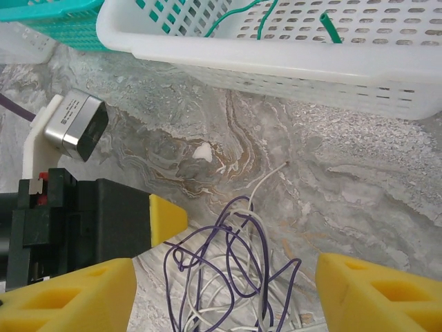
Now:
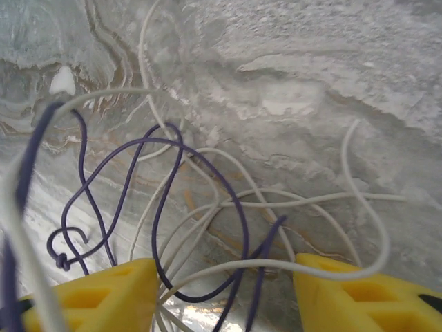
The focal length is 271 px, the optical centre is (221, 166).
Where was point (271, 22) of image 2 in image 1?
[352, 145]
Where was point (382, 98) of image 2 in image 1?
[420, 205]
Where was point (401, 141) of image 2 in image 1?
[431, 233]
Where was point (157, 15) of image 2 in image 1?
[276, 124]
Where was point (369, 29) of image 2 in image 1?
[414, 162]
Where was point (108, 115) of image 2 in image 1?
[234, 180]
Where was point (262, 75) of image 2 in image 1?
[343, 176]
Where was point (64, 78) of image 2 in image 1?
[205, 150]
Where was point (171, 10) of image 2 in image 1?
[286, 124]
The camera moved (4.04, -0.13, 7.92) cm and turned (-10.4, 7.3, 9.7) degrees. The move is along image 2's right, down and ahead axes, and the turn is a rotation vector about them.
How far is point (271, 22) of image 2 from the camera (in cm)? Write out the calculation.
Match in image 1: (352, 145)
Lens distortion: small
With the camera's turn undone = (352, 145) rotated by (10.4, -7.3, -9.7) degrees = (306, 78)
Shift in y = 78 - 22 = 56 px
Pixels from centre = 78 - 166 = -88 px
Depth = (focal length * move down - pixels from centre * move ahead) / shift = (271 * (-0.13) - (-88) * 7.92) / 56 = (-35.23 - (-696.96)) / 56 = 661.73 / 56 = 11.8 cm
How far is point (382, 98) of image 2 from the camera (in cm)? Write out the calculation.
Match in image 1: (420, 205)
Lens distortion: small
With the camera's turn undone = (420, 205) rotated by (10.4, -7.3, -9.7) degrees = (371, 126)
Shift in y = 126 - 98 = 28 px
Pixels from centre = 126 - 166 = -40 px
Depth = (focal length * move down - pixels from centre * move ahead) / shift = (271 * (-0.13) - (-40) * 7.92) / 28 = (-35.23 - (-316.8)) / 28 = 281.57 / 28 = 10.1 cm
